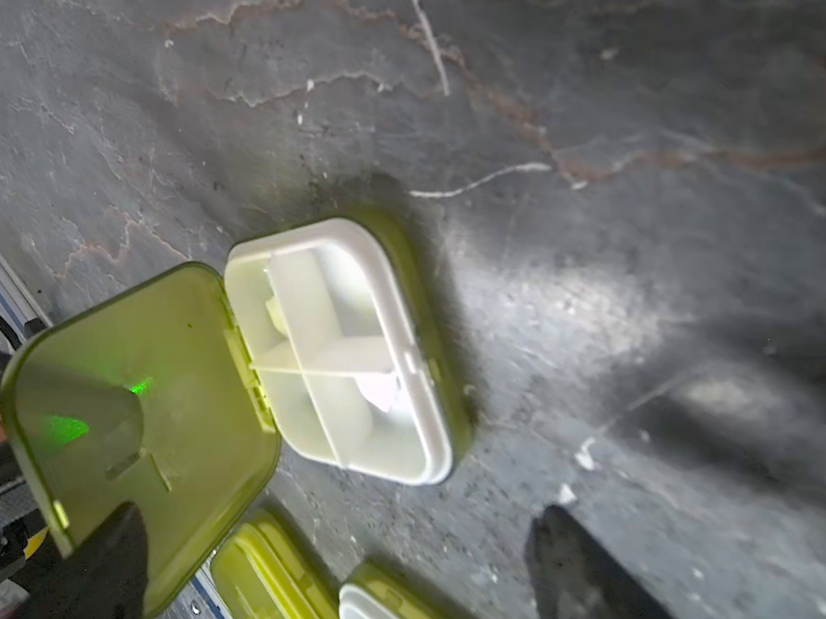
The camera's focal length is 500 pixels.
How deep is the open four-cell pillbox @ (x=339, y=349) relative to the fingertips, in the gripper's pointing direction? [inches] 1.7 in
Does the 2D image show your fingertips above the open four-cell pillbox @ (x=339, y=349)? no
